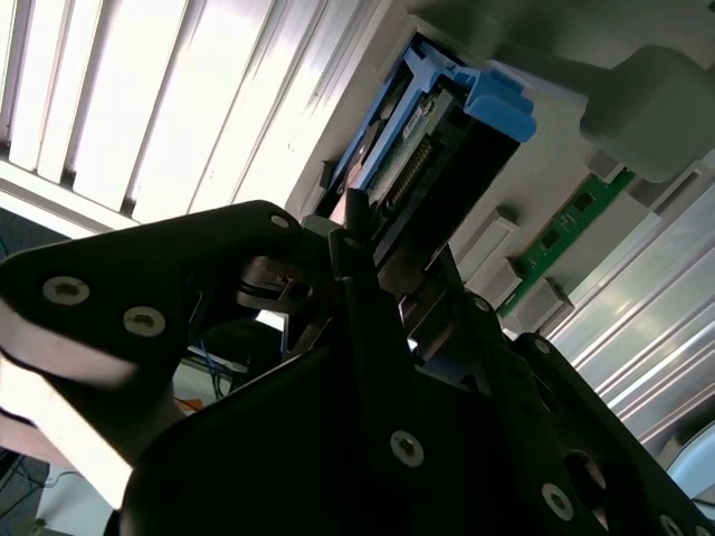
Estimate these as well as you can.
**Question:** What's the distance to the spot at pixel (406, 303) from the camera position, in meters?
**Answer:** 0.140 m

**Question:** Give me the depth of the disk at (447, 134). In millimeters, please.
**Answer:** 116 mm

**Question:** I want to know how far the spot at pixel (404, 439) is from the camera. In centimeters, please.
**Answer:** 6.8 cm

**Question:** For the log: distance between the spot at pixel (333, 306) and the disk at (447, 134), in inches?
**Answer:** 2.2 in

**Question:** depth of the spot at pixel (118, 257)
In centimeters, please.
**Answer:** 8.0 cm

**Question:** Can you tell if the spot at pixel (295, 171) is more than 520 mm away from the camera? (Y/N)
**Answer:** N

